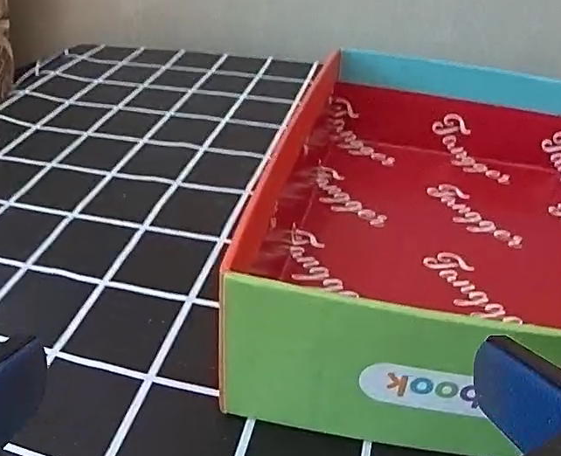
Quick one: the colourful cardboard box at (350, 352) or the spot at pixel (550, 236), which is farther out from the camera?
spot at pixel (550, 236)

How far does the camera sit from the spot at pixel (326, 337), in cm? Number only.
18.3

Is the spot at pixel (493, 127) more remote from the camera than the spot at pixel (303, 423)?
yes

